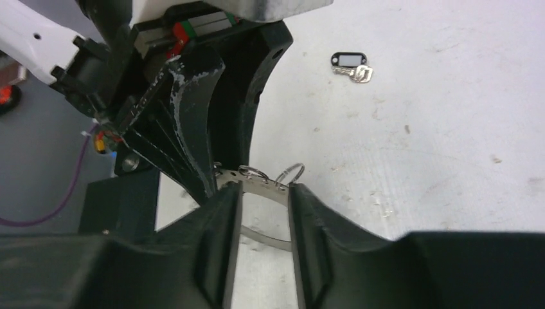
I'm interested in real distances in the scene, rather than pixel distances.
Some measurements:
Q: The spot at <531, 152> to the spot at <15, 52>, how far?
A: 56.9 centimetres
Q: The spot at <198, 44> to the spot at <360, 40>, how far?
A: 36.6 centimetres
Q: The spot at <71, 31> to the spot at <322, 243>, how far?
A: 40.0 centimetres
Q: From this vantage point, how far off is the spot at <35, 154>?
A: 52.6 centimetres
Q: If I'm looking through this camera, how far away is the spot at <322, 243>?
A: 7.5 centimetres
